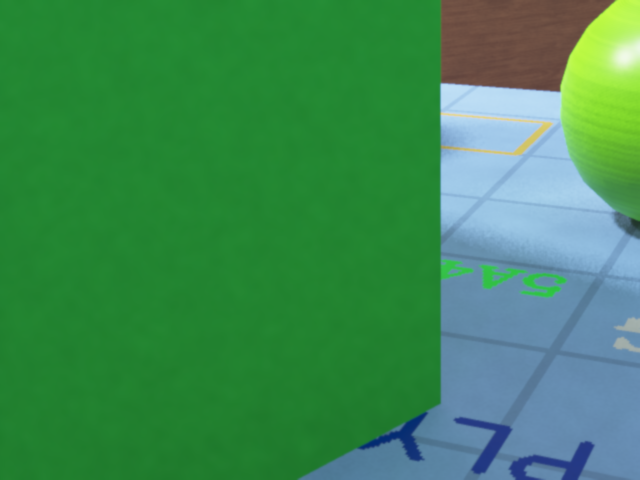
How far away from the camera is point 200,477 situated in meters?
0.217

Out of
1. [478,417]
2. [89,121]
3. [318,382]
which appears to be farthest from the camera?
[478,417]

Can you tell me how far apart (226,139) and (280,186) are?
0.016 metres

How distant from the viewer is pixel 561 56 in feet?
11.722

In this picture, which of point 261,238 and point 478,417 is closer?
point 261,238

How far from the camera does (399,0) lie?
0.222m

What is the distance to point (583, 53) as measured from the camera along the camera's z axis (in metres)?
0.338

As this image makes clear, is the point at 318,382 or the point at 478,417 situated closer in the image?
the point at 318,382

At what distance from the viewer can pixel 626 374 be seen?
0.887 feet

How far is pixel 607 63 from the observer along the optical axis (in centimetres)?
32.6

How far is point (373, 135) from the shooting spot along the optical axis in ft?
0.742

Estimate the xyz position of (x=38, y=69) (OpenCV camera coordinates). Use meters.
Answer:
(-0.041, -0.025, 0.175)

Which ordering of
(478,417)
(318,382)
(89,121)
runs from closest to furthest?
(89,121) → (318,382) → (478,417)

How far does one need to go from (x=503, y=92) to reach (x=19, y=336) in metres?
0.356

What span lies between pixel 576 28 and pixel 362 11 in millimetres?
3476

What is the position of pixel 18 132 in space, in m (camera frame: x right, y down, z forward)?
(-0.043, -0.015, 0.175)

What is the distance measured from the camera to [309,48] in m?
0.210

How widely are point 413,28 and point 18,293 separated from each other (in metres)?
0.091

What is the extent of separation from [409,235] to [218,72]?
61mm

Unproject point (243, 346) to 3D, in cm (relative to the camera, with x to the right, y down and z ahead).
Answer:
(-1.4, 1.9, 21.6)

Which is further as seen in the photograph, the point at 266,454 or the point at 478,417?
the point at 478,417

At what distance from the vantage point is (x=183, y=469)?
0.700 ft

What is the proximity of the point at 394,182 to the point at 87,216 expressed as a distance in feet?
0.226
